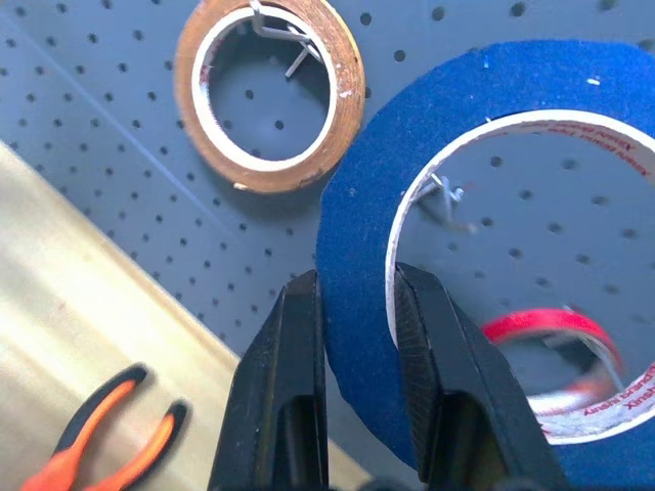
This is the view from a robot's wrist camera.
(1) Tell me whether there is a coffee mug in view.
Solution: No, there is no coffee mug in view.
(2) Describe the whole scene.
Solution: A dark gripper holds a large roll of blue tape in front of a grey pegboard with metal hooks. A brown roll of tape hangs at the top, and a red roll is visible through the blue one. At the lower left, a tool with orange and black handles rests on a pale wooden surface.
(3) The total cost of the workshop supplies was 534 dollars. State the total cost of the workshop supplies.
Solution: The total cost of the workshop supplies was 534 dollars.
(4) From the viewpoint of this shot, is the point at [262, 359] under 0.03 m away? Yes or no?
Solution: no
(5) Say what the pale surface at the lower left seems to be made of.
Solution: It seems to be made of wood.
